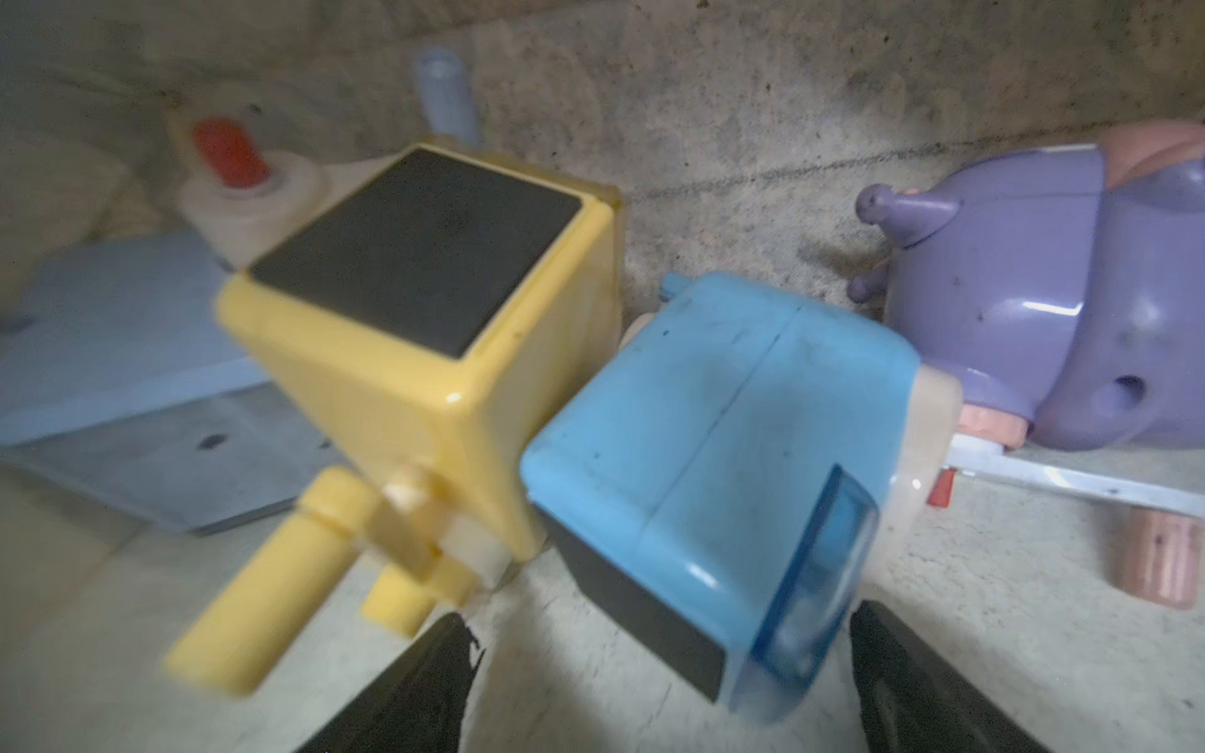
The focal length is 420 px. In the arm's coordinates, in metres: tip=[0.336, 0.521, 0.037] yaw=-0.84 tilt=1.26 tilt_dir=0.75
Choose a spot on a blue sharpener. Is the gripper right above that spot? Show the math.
Blue sharpener: at (710, 456)
Where the gripper would land: (634, 626)
Gap right in the image ≈ 0.016 m
Gap up in the image ≈ 0.014 m
Image right, in the arm's axes = (cos(yaw), sin(yaw)) = (cos(-0.84), sin(-0.84)) = (0.667, -0.745)
Image up, in the arm's axes = (-sin(yaw), cos(yaw)) = (0.745, 0.667)
Move = gap right · image right + gap up · image up = 0.016 · (0.667, -0.745) + 0.014 · (0.745, 0.667) = (0.021, -0.003) m
Goal = tip + move = (0.336, 0.521) + (0.021, -0.003) = (0.357, 0.518) m
Distance to move = √(0.021² + (-0.003)²) = 0.021 m
Lined up (within 0.02 m)? 0.021 ≥ 0.02, so no
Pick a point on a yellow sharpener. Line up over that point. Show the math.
Yellow sharpener: at (425, 305)
Where the gripper would land: (634, 626)
Gap right in the image ≈ -0.030 m
Gap up in the image ≈ 0.025 m
Image right, in the arm's axes = (cos(yaw), sin(yaw)) = (cos(-0.84), sin(-0.84)) = (0.667, -0.745)
Image up, in the arm's axes = (-sin(yaw), cos(yaw)) = (0.745, 0.667)
Move = gap right · image right + gap up · image up = -0.030 · (0.667, -0.745) + 0.025 · (0.745, 0.667) = (-0.001, 0.039) m
Goal = tip + move = (0.336, 0.521) + (-0.001, 0.039) = (0.335, 0.560) m
Distance to move = √((-0.001)² + 0.039²) = 0.039 m
Lined up before moving (within 0.02 m)? 0.039 ≥ 0.02, so no
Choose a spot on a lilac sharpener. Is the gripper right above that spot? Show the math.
Lilac sharpener: at (1055, 312)
Where the gripper would land: (634, 626)
Gap right in the image ≈ 0.106 m
Gap up in the image ≈ 0.053 m
Image right, in the arm's axes = (cos(yaw), sin(yaw)) = (cos(-0.84), sin(-0.84)) = (0.667, -0.745)
Image up, in the arm's axes = (-sin(yaw), cos(yaw)) = (0.745, 0.667)
Move = gap right · image right + gap up · image up = 0.106 · (0.667, -0.745) + 0.053 · (0.745, 0.667) = (0.110, -0.044) m
Goal = tip + move = (0.336, 0.521) + (0.110, -0.044) = (0.446, 0.477) m
Distance to move = √(0.110² + (-0.044)²) = 0.118 m
Lined up (within 0.02 m)? 0.118 ≥ 0.02, so no
